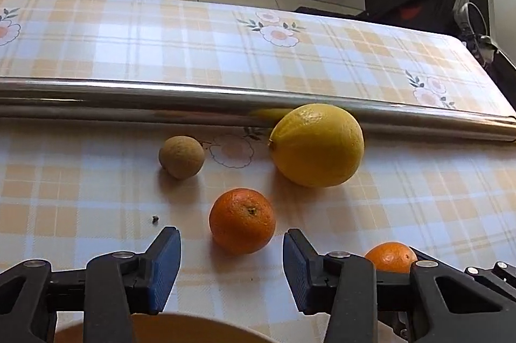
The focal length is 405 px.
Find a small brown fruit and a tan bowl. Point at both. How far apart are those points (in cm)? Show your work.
Small brown fruit: at (182, 156), depth ≈ 24.5 cm
Tan bowl: at (194, 330), depth ≈ 17.5 cm
Gap in the image plane ≈ 8.1 cm
Depth gap = 24.5 − 17.5 = 7.0 cm
Total distance = √(gap in the image plane² + depth gap²) = √(8.1² + 7.0²) = 10.7 cm
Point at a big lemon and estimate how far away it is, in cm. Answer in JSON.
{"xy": [317, 146], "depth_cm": 24.7}
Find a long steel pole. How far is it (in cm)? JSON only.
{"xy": [76, 100], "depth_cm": 25.0}
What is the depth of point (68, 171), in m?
0.240
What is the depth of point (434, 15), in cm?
100.1
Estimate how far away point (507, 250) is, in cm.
28.3
